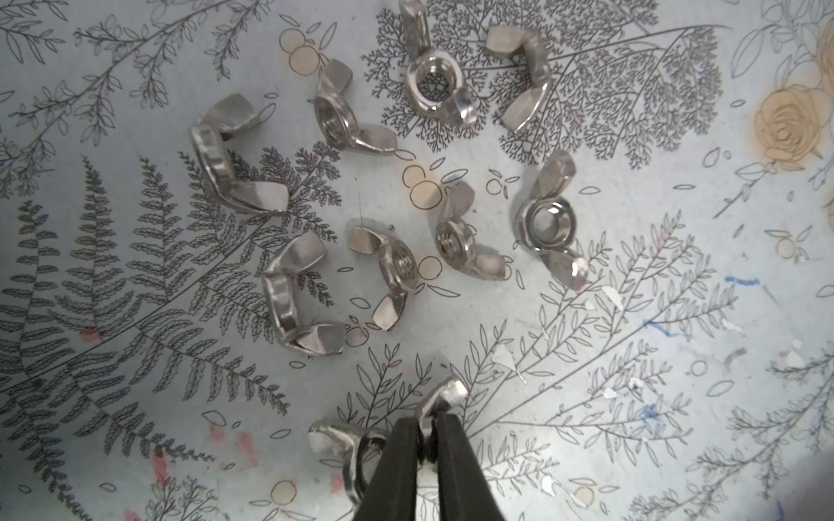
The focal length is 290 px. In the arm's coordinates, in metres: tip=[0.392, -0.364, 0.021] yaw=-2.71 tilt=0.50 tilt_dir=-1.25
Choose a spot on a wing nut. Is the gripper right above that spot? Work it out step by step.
Wing nut: at (352, 446)
Where the gripper would land: (421, 428)
Gap right in the picture: about -0.021 m
Gap up in the picture: about -0.002 m
Picture right, in the arm's axes = (cos(yaw), sin(yaw)) = (cos(-2.71), sin(-2.71)) = (-0.908, -0.418)
Picture up, in the arm's axes = (-sin(yaw), cos(yaw)) = (0.418, -0.908)
Move = gap right * picture right + gap up * picture up = -0.021 * (-0.908, -0.418) + (-0.002) * (0.418, -0.908) = (0.018, 0.011) m
New position = tip + move = (0.392, -0.364) + (0.018, 0.011) = (0.410, -0.353) m
Length of the move = sqrt(0.018^2 + 0.011^2) = 0.021 m
Lined up (within 0.02 m)? 0.021 >= 0.02, so no
